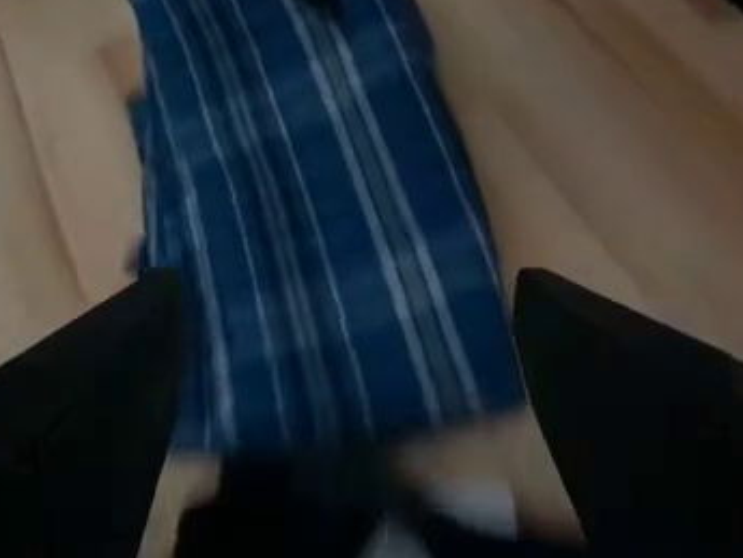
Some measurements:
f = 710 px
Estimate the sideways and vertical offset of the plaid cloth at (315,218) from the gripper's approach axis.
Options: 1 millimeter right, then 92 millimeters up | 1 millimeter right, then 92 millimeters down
1 millimeter right, then 92 millimeters down

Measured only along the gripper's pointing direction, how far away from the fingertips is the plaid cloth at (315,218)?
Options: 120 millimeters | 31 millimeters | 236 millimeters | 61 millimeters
236 millimeters

